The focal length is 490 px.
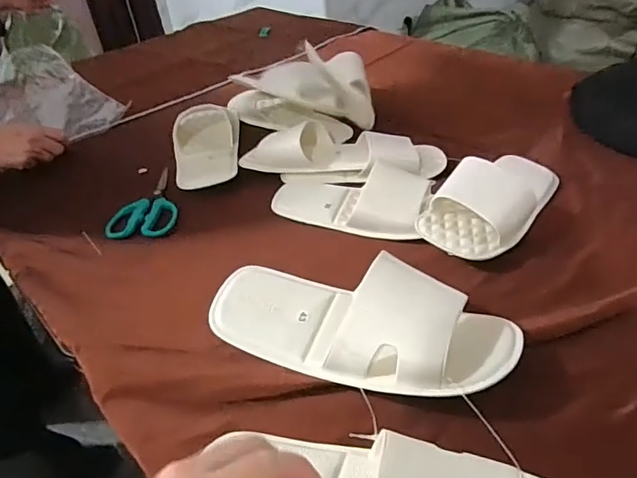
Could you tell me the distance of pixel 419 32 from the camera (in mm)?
2228

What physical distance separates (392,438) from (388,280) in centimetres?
14.6

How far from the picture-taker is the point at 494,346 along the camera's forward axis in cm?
41.0

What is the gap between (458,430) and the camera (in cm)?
37.9

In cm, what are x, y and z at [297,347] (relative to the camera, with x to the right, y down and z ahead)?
(-1.9, 9.9, 45.0)

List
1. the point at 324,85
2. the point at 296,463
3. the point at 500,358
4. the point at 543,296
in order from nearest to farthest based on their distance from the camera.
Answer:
the point at 296,463 < the point at 500,358 < the point at 543,296 < the point at 324,85

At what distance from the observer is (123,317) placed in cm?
58.4

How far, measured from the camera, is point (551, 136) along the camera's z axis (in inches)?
29.99

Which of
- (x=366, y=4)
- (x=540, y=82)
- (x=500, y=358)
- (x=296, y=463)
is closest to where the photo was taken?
(x=296, y=463)

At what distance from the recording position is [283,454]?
259mm

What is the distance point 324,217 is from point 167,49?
905 millimetres

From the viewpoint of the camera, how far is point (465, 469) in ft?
0.96

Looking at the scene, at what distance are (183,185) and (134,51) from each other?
0.73 meters

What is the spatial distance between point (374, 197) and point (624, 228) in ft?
0.96

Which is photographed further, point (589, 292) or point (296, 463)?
point (589, 292)

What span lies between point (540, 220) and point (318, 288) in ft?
0.96

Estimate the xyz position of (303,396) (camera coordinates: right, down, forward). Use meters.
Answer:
(-0.013, 0.136, 0.423)

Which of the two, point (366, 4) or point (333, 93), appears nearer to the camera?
point (333, 93)

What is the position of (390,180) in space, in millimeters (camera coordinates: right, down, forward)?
(87, -70, 594)

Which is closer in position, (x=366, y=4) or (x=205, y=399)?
(x=205, y=399)

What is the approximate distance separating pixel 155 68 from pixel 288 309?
0.97 meters

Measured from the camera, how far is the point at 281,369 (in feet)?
1.44

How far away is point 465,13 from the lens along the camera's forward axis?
7.254 ft
